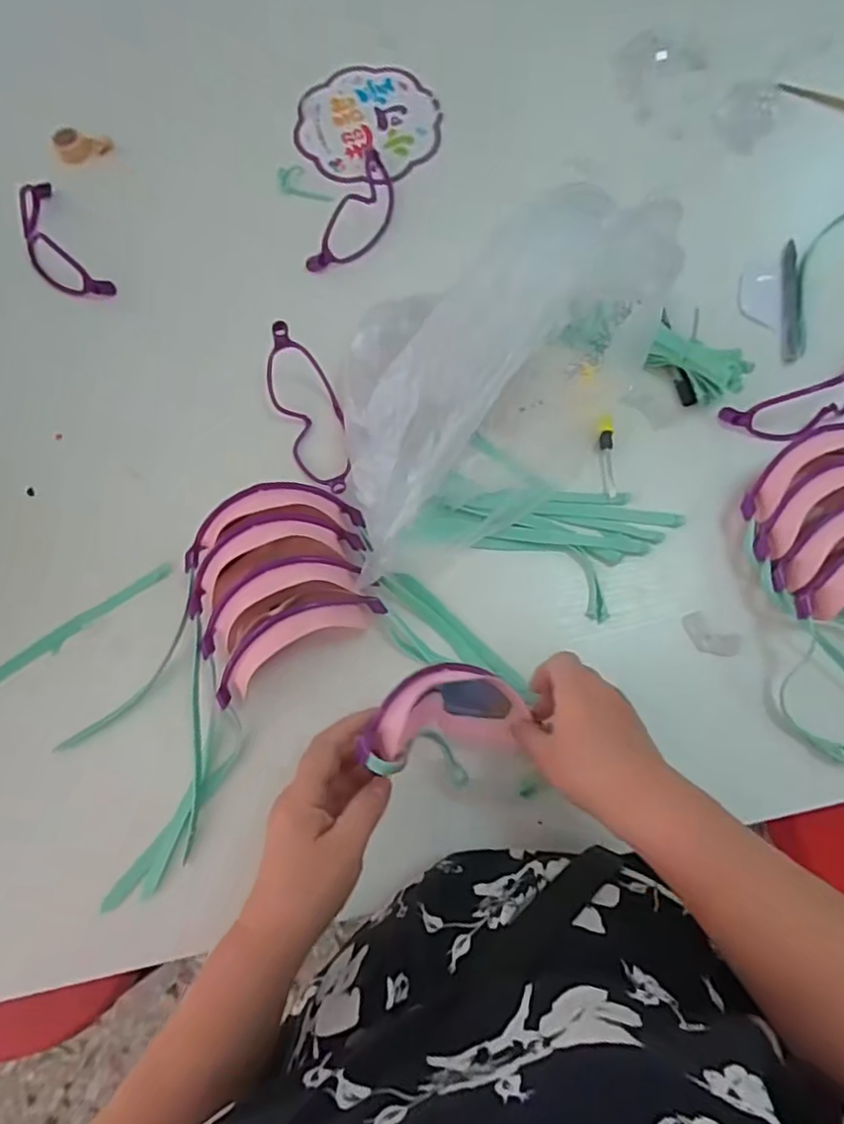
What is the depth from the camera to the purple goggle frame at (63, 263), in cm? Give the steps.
Edge pixels: (23, 185), (95, 298)
Actual span across the view ~ 14.4 cm
Span in the image = sqrt((95 - 23)**2 + (298 - 185)**2) = 134 px
Focal length ~ 620 px
Distance = focal length * actual span / span in the image = 620 * 14.4 / 134 = 66.6 cm
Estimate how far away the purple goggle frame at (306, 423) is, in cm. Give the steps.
Edge pixels: (272, 324), (342, 493)
Actual span across the view ~ 17.1 cm
Span in the image = sqrt((342 - 272)**2 + (493 - 324)**2) = 183 px
Distance = focal length * actual span / span in the image = 620 * 17.1 / 183 = 57.9 cm
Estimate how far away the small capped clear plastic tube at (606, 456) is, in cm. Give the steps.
Edge pixels: (604, 416), (608, 496)
Actual span across the view ~ 7.5 cm
Span in the image = sqrt((608 - 604)**2 + (496 - 416)**2) = 80 px
Distance = focal length * actual span / span in the image = 620 * 7.5 / 80 = 58.1 cm
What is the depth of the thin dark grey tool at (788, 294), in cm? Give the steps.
Edge pixels: (790, 239), (790, 363)
Actual span across the view ~ 12.6 cm
Span in the image = 363 - 239 = 124 px
Distance = focal length * actual span / span in the image = 620 * 12.6 / 124 = 63.0 cm
